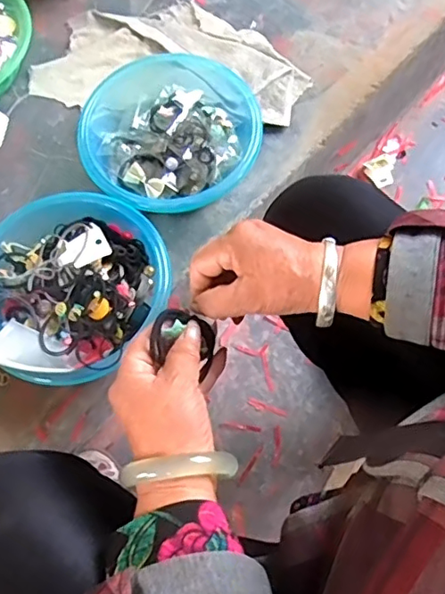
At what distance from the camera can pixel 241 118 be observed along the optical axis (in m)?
0.744

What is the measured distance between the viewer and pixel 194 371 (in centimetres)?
37.5

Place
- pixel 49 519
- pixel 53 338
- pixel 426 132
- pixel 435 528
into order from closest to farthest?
pixel 435 528, pixel 49 519, pixel 53 338, pixel 426 132

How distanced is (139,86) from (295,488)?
59.7cm

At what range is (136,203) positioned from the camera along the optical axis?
66.2cm

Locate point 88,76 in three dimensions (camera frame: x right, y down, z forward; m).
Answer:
(-0.197, -0.325, 0.817)

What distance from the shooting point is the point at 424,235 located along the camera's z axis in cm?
36.1

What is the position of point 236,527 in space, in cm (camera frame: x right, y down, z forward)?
(1.9, 31.4, 76.2)

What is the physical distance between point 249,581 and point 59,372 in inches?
13.60

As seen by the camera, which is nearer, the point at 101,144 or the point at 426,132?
the point at 101,144

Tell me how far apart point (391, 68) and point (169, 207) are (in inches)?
16.14

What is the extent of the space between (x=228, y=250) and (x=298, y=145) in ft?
1.394

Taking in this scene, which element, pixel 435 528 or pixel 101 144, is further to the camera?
pixel 101 144

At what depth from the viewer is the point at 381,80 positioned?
797mm

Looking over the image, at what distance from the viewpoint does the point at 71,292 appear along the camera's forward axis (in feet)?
2.099

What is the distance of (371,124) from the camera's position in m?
0.860

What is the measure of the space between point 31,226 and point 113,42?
0.349m

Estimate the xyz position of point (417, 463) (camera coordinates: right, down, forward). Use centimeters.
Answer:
(10.0, 8.5, 28.7)

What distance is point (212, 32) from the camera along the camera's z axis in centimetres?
83.6

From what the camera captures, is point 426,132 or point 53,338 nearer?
point 53,338

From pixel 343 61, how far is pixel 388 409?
1.780 feet

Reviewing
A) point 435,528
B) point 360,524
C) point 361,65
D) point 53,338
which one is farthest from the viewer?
point 361,65

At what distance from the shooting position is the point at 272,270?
376 millimetres
